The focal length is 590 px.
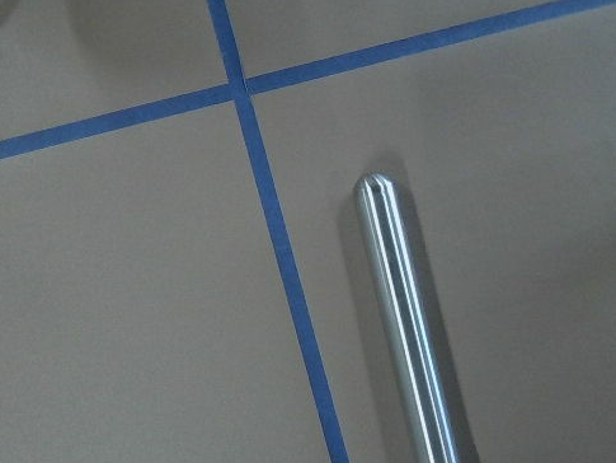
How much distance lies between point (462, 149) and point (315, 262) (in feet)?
0.352

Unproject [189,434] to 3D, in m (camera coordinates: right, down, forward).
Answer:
(-0.067, 0.114, 0.336)

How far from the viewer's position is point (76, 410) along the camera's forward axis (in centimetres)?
33.4

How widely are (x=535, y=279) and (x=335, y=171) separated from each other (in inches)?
5.20

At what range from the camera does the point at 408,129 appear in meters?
0.339

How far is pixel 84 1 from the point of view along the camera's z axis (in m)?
0.335

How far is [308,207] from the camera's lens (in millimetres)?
338

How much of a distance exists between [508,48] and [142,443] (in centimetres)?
30.7

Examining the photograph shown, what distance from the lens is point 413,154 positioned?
339 mm

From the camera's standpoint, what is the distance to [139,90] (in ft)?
1.100

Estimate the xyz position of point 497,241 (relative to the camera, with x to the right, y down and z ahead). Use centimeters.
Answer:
(11.0, 0.6, 34.0)

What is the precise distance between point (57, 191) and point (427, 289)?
21.6 cm

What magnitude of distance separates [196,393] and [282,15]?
0.220 metres

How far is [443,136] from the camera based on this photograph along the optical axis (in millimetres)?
339

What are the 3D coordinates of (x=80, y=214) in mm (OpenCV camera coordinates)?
(-127, -10, 334)

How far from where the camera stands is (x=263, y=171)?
33.7cm

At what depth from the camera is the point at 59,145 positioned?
1.097 feet

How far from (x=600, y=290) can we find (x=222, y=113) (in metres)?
0.242
